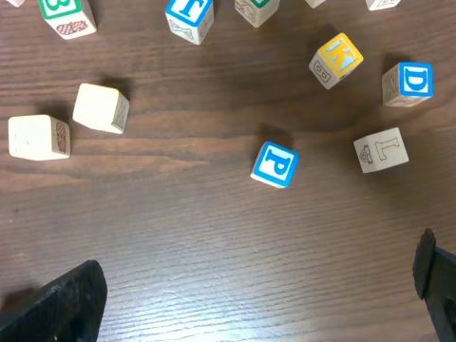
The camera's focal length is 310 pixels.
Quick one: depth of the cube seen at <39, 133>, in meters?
From the lens, the cube seen at <39, 133> is about 0.231 meters away.

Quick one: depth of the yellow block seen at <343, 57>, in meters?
From the lens, the yellow block seen at <343, 57> is about 0.262 meters away.

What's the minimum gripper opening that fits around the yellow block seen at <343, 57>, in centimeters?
The true width of the yellow block seen at <343, 57> is 2.9 centimeters.

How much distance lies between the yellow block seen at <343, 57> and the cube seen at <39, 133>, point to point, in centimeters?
A straight line from the yellow block seen at <343, 57> to the cube seen at <39, 133> would be 25.0 centimeters long.

